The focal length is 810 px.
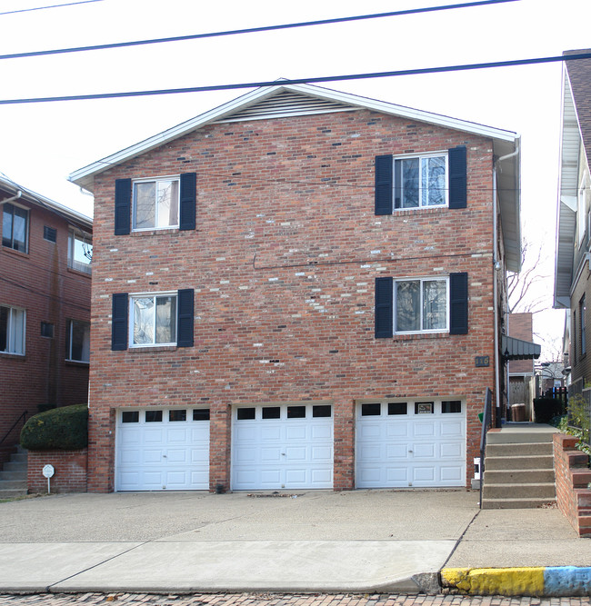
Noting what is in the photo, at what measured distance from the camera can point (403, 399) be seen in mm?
18297

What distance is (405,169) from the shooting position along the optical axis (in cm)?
1884

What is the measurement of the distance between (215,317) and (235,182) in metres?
3.33

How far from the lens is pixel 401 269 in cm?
1833

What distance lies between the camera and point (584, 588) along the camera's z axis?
7.50 meters

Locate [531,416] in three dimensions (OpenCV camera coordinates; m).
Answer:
(10.33, 4.98, 35.59)

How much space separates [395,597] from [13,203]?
1885 centimetres

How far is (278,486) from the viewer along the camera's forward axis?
18.8m

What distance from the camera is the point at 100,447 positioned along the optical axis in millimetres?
19781

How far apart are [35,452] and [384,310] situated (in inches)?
363

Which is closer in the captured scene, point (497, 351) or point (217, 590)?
point (217, 590)

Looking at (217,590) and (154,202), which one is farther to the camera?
(154,202)

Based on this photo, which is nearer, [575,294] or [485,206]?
[485,206]

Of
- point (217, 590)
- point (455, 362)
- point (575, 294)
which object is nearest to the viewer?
point (217, 590)

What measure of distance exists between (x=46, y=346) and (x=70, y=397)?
194 cm

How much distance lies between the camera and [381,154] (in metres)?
18.8

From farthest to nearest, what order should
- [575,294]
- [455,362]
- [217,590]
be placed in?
[575,294] > [455,362] > [217,590]

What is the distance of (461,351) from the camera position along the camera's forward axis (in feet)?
58.5

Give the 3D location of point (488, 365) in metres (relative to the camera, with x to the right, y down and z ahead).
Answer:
(4.20, 1.36, 17.66)

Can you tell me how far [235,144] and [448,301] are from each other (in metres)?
6.48

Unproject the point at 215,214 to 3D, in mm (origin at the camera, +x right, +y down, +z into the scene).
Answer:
(-1927, -2136, 19688)

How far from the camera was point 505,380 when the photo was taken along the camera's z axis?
1033 inches

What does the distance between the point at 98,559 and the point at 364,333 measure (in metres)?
9.60
